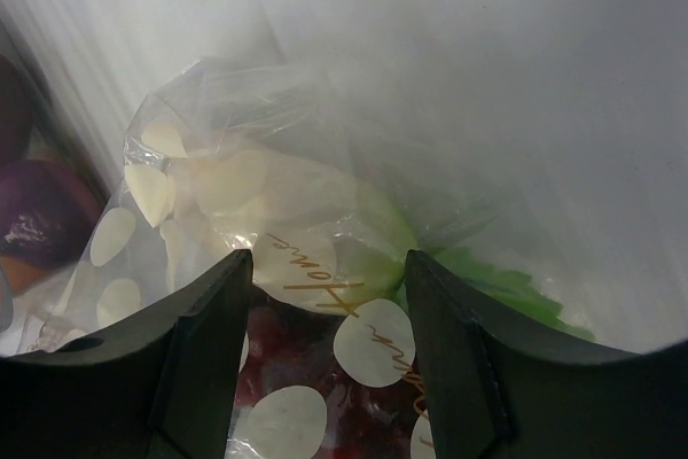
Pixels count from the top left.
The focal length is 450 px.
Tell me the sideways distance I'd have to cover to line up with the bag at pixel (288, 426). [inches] 0.5 inches left
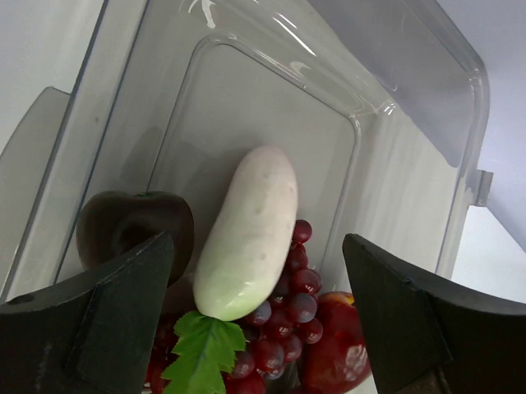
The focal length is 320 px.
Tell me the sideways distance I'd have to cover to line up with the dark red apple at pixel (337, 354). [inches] 2.4 inches right
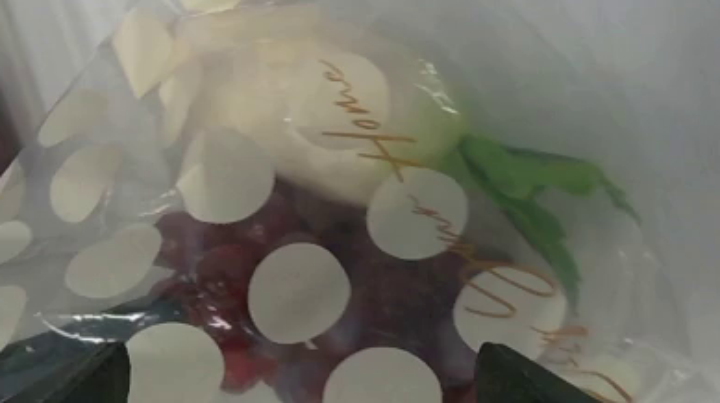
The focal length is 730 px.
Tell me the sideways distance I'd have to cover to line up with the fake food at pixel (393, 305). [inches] 1.0 inches right
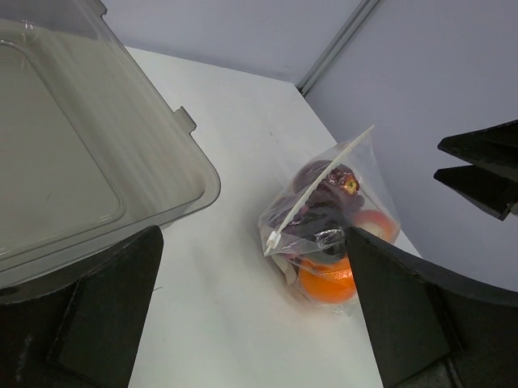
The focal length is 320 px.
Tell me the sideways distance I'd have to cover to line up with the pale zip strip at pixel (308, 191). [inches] 2.1 inches right
